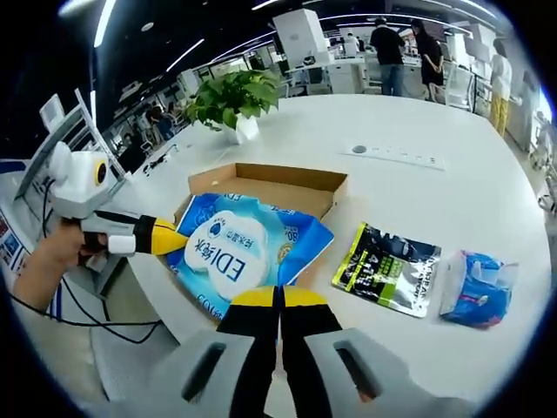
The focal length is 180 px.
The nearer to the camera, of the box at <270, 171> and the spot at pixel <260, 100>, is the box at <270, 171>.
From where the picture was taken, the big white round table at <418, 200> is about 28.7 cm away.
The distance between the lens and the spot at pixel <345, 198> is 35.3 cm.
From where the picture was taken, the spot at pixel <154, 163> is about 102.1 cm away.
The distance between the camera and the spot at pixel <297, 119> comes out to 71.6 cm.
